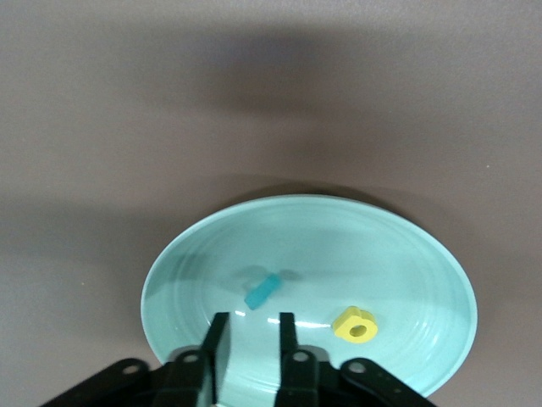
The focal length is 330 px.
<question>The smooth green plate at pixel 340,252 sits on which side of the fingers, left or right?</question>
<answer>right</answer>
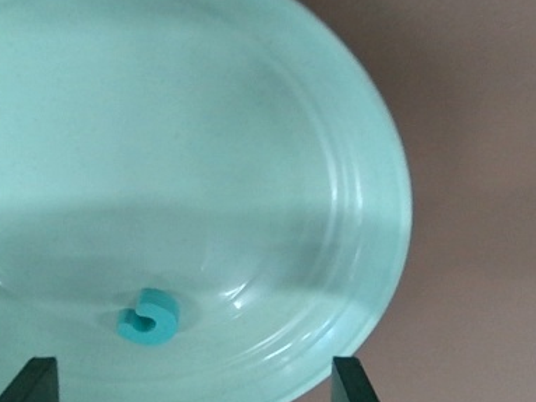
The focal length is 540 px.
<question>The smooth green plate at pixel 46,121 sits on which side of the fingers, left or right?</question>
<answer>left</answer>
